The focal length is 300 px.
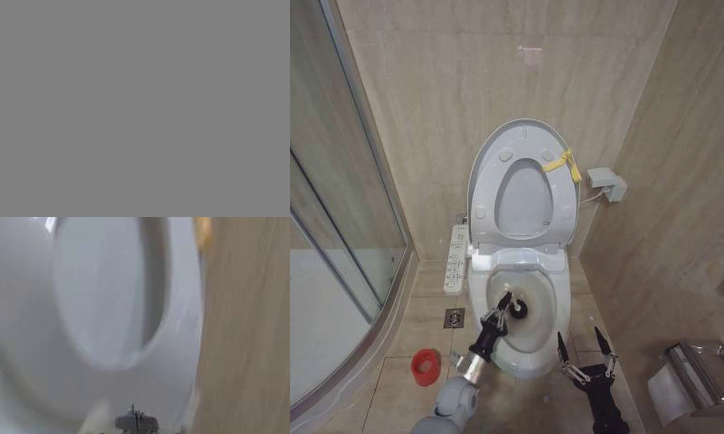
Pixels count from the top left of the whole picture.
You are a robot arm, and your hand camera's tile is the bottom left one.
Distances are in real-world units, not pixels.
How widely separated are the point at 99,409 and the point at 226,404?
45.4 centimetres

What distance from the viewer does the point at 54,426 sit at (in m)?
0.41

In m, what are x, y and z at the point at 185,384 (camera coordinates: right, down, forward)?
(0.060, 0.068, 0.467)

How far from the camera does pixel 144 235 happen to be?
0.56 meters

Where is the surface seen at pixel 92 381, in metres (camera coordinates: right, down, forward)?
(-0.074, 0.058, 0.410)

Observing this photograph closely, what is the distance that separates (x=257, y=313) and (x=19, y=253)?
65.3cm

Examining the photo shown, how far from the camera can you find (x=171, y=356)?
45.6 centimetres

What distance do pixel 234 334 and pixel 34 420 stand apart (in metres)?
0.60

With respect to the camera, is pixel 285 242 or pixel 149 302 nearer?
pixel 149 302

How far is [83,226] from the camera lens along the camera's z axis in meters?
0.48

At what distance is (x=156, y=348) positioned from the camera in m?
0.45

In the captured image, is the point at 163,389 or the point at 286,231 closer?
the point at 163,389

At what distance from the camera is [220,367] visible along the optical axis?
839 mm

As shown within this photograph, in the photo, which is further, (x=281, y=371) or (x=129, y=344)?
(x=281, y=371)

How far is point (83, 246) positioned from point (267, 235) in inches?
23.93

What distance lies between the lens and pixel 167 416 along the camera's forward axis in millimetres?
472

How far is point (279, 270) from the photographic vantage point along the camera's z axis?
81.1 cm

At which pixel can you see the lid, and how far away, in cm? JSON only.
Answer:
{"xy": [103, 279], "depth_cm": 49.4}
